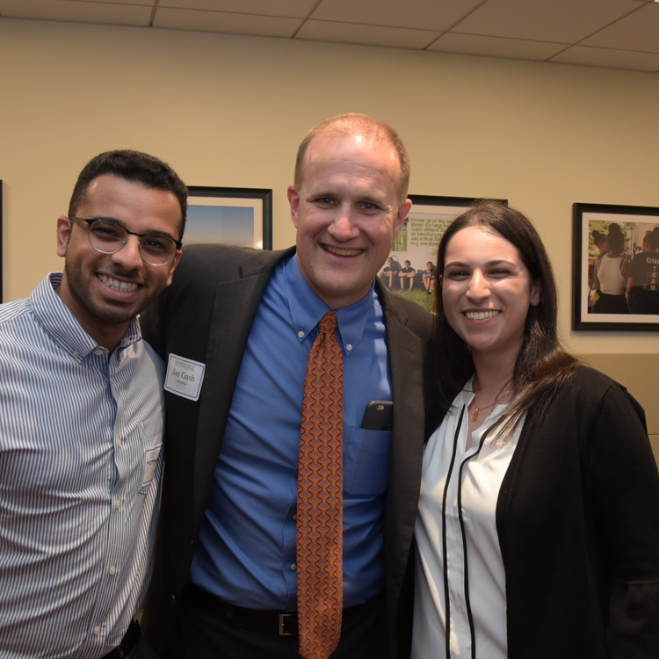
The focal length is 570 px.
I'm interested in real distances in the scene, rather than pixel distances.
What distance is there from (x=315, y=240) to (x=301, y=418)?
51 centimetres

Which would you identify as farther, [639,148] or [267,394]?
[639,148]

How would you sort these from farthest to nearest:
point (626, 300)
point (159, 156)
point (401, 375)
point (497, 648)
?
point (626, 300) → point (159, 156) → point (401, 375) → point (497, 648)

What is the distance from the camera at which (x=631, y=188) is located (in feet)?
12.1

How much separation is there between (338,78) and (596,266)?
1951 mm

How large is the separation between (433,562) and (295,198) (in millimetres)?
1115

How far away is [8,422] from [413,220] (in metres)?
2.58

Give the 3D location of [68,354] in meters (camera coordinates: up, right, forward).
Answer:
(-0.06, -0.60, 1.31)

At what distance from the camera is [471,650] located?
1432 millimetres

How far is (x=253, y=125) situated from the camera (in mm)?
3170

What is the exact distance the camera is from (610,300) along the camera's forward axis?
3602 mm

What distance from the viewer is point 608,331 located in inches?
142

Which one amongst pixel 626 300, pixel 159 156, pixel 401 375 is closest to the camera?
pixel 401 375

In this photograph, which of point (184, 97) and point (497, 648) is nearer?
point (497, 648)

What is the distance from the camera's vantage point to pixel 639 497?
4.39 ft

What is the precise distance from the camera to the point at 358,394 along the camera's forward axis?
1685 mm

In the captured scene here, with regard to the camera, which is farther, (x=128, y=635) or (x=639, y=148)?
(x=639, y=148)

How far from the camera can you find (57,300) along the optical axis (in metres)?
1.31

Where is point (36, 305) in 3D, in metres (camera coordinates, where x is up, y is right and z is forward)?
(0.06, -0.67, 1.32)

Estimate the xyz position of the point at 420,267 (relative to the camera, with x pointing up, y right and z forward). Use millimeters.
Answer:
(366, 538, 3379)

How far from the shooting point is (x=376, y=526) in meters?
1.69

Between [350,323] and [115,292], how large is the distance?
2.22 feet

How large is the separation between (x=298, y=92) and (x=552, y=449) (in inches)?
99.5
